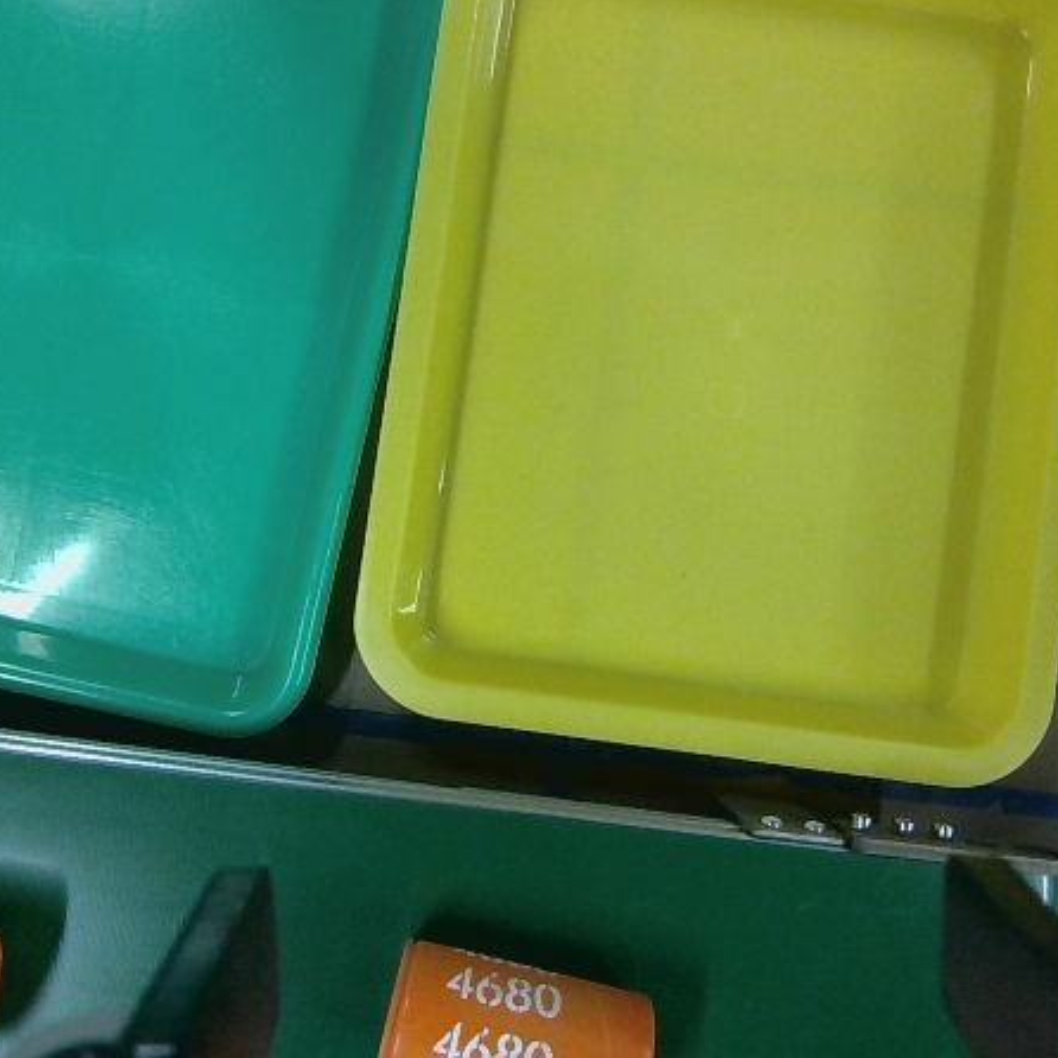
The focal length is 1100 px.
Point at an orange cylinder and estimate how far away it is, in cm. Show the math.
Location: (463, 1004)
Edge pixels: (394, 999), (648, 999)
Apparent span = 648 − 394 = 254 px
Real span ≈ 8.2 cm
Depth = focal length × real span ÷ apparent span = 1100 × 8.2 ÷ 254 = 35.5 cm
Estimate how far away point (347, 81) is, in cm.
44.7
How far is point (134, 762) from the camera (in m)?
0.366
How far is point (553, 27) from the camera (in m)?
0.450
